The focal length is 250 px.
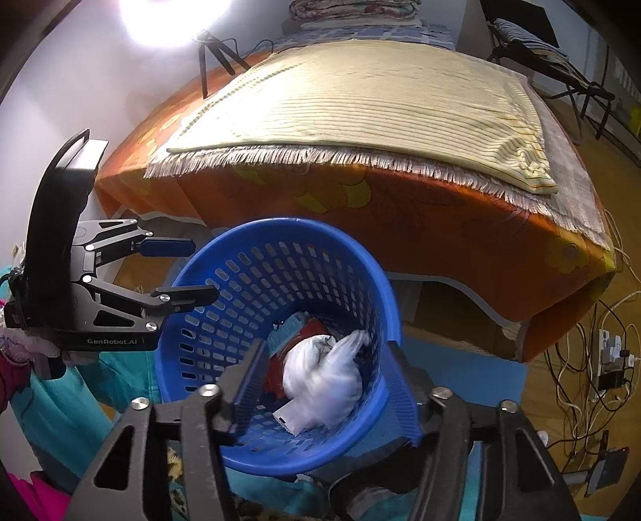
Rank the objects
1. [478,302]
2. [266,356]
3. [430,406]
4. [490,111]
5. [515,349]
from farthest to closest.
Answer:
1. [515,349]
2. [478,302]
3. [490,111]
4. [266,356]
5. [430,406]

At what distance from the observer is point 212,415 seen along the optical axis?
0.220 ft

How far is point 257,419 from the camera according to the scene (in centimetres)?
29.3

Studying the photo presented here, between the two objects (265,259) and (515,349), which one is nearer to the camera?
(265,259)

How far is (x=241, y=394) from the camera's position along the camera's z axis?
0.078m

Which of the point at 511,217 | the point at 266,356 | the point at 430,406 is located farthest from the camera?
the point at 511,217

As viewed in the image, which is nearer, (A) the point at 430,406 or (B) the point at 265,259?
(A) the point at 430,406

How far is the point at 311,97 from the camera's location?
0.265 meters

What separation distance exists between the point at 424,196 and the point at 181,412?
22.4 cm

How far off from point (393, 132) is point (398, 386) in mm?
229

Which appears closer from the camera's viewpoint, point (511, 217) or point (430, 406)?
point (430, 406)

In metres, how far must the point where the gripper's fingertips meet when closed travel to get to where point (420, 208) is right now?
0.160

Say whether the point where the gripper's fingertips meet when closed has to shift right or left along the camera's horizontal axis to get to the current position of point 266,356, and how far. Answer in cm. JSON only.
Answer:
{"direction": "left", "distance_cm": 2.8}

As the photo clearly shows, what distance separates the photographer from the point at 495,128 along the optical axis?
19.2 centimetres

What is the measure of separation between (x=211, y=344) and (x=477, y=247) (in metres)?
0.349

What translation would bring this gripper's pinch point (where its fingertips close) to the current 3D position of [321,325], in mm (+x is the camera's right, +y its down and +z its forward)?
(-3, 38, 261)

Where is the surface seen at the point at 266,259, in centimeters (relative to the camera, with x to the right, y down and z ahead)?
(-7.1, -2.4, 30.9)

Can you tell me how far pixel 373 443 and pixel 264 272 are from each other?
33.5 centimetres

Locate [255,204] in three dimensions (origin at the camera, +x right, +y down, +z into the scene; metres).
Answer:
(-0.092, -0.101, 0.321)

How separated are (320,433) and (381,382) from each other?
0.444 ft

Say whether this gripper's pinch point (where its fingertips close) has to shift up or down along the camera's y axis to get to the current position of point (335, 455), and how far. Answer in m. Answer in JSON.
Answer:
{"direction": "down", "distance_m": 0.095}

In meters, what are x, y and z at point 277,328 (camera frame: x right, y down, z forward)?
(-0.082, 0.089, 0.433)

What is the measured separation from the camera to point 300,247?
28.1 cm

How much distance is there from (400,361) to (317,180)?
0.636 ft

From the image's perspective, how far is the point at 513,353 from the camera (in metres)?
0.356

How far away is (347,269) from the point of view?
0.258 metres

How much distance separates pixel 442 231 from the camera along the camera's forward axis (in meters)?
0.225
